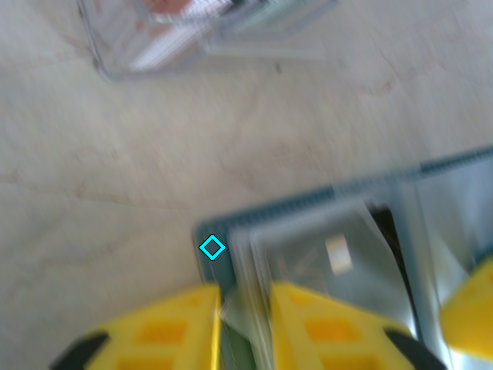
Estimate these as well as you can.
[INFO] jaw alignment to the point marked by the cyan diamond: 1.0 centimeters to the left; 1.3 centimeters up
